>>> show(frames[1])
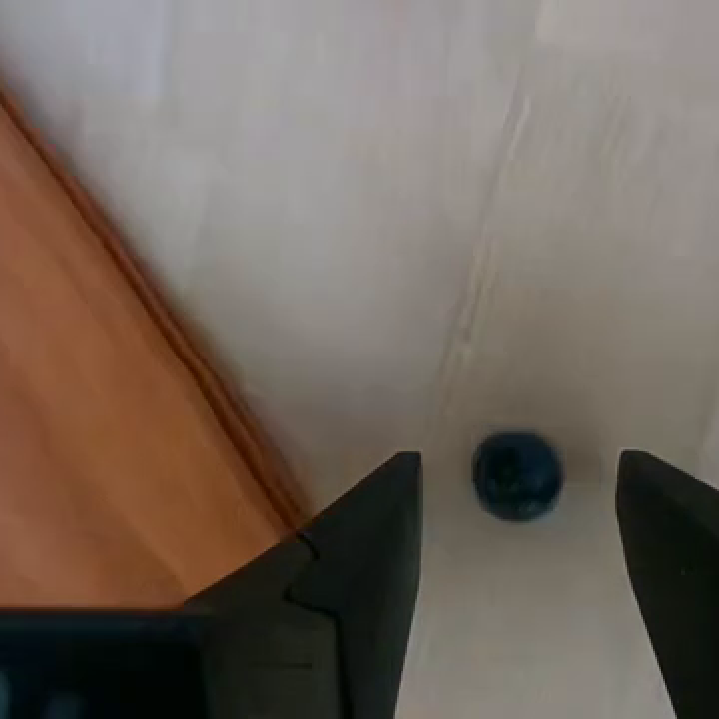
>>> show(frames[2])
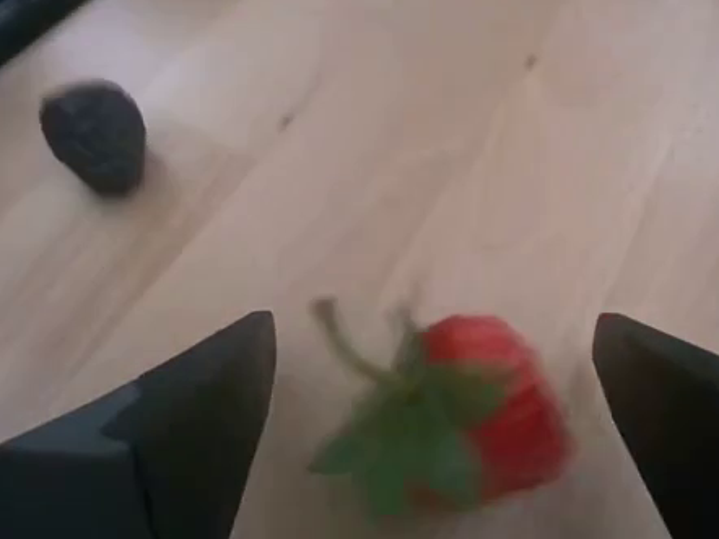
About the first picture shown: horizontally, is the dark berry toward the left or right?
Right
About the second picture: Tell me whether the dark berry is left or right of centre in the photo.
Left
